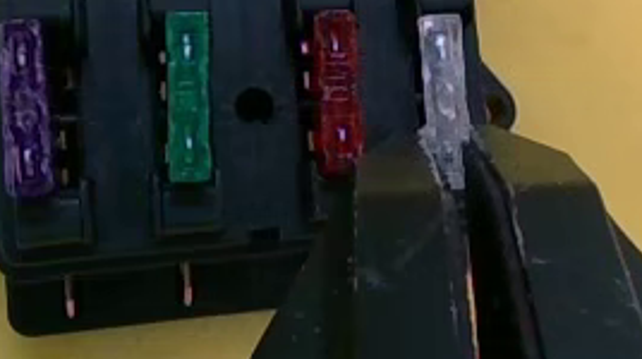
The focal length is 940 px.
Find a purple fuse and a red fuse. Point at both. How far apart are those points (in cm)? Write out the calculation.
Purple fuse: pixel (17, 39), depth ~ 12.0 cm
Red fuse: pixel (336, 56), depth ~ 12.8 cm
Gap in the image plane ~ 4.1 cm
Depth gap = 12.8 - 12.0 = 0.8 cm
Total distance = sqrt(gap in the image plane**2 + depth gap**2) = sqrt(4.1**2 + 0.8**2) = 4.2 cm
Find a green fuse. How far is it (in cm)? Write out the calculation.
Pixel: (188, 32)
Edges: (189, 13), (189, 183)
Apparent size = 183 - 13 = 170 px
True size ~ 2.3 cm
Depth = focal length * true size / apparent size = 940 * 2.3 / 170 = 12.7 cm
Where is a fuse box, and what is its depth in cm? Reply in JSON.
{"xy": [161, 120], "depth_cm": 12.6}
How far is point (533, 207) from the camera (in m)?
0.077
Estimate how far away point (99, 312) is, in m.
0.127
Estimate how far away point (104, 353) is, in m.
0.129
